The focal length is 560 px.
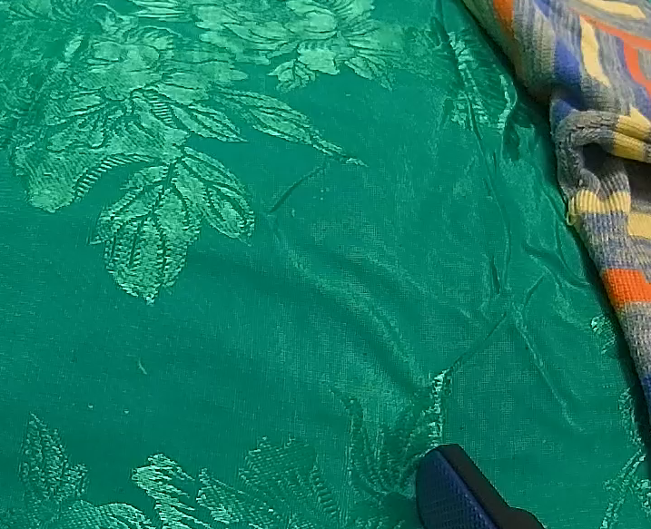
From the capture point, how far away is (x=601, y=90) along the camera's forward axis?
16.3 centimetres

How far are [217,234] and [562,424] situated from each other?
8.4 centimetres

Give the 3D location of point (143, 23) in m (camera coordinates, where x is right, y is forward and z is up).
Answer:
(-0.058, 0.173, 0.084)

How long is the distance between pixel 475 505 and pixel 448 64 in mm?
148

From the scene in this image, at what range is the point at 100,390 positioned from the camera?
92mm

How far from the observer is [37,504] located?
0.257ft

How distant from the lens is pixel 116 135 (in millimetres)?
135

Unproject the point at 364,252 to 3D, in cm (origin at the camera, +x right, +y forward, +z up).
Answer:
(0.9, 12.4, 0.3)

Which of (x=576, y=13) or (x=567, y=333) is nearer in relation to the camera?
(x=567, y=333)

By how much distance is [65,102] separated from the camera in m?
0.140

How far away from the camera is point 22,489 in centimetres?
7.9

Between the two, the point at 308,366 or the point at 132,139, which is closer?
the point at 308,366

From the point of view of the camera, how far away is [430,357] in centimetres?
11.1

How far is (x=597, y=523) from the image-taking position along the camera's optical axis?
0.311 feet

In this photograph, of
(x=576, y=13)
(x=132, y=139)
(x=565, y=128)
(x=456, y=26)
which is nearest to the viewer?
(x=132, y=139)

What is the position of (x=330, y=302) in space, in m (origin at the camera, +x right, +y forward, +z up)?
(0.001, 0.114, -0.008)

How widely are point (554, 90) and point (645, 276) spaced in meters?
0.069

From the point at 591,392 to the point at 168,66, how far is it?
14.4 cm

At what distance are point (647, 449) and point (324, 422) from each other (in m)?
0.077

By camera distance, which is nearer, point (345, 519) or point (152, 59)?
point (345, 519)

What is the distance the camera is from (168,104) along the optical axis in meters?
0.146

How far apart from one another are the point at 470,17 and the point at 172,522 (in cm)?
21.3

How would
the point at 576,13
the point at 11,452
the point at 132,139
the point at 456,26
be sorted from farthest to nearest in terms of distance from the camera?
1. the point at 576,13
2. the point at 456,26
3. the point at 132,139
4. the point at 11,452
